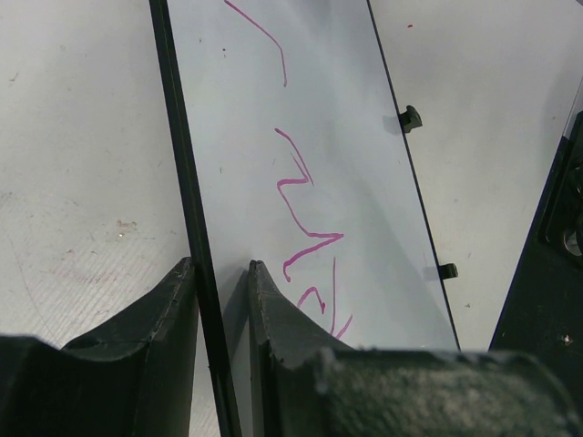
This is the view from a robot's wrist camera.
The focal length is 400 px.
<question>Relative to where the hand is now, is the whiteboard @ x=311, y=202 left or right?</question>
<answer>right</answer>
<question>How far ahead along the tool axis is the whiteboard @ x=311, y=202 from the TCP? Measure in centimeters. Round it. Digits only.</question>
<answer>6</answer>
